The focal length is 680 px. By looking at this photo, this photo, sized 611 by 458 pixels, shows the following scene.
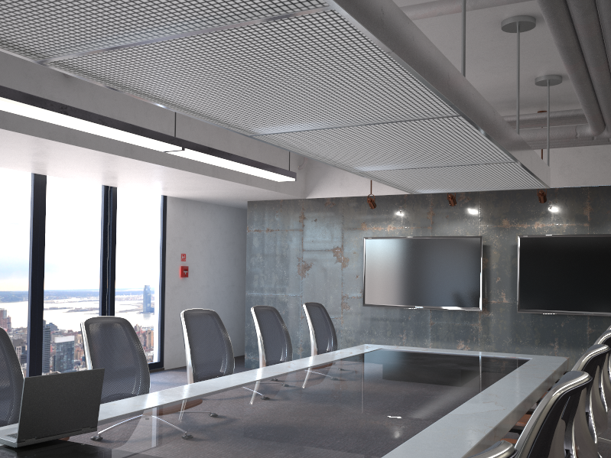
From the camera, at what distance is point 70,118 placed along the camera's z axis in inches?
179

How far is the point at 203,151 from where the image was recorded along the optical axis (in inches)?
232

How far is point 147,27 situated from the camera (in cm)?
244

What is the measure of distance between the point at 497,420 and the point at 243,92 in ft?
6.55

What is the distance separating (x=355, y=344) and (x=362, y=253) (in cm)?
128

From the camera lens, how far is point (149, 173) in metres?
7.57

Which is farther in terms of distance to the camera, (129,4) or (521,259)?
(521,259)

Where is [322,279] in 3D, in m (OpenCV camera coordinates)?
(0.24, 0.73, 9.73)

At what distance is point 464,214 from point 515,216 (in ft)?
2.12

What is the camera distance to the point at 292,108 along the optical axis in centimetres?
361

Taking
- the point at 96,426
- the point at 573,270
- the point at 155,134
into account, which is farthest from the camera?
the point at 573,270

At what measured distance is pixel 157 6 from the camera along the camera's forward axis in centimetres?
225

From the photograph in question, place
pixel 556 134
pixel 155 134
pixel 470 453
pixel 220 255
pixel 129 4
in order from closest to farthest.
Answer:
pixel 129 4, pixel 470 453, pixel 155 134, pixel 556 134, pixel 220 255

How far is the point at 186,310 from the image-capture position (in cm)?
503

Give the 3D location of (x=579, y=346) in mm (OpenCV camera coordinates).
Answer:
(3281, 1413, 8116)

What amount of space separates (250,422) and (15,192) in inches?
224

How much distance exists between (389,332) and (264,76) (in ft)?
21.8

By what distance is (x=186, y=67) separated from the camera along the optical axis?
2909 mm

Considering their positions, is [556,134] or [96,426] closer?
[96,426]

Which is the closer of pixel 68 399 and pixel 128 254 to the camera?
pixel 68 399

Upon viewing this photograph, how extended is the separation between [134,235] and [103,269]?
0.71m

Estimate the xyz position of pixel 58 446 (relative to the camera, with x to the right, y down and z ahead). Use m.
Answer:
(-0.98, 0.86, 2.65)

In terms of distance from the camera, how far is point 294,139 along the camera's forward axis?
4.43 metres
